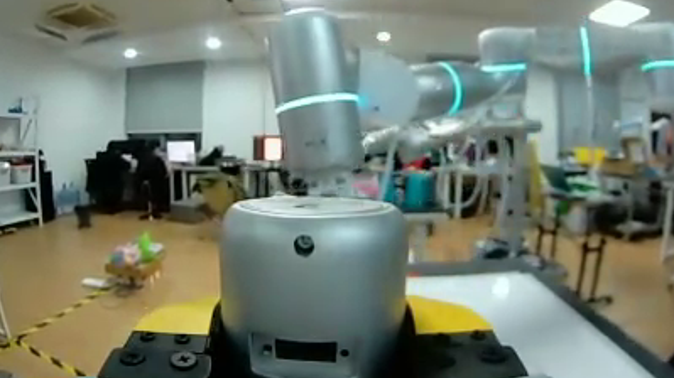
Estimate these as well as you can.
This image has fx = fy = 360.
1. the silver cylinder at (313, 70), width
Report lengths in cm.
About 9.2 centimetres.
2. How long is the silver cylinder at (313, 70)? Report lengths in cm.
About 18.8 centimetres.
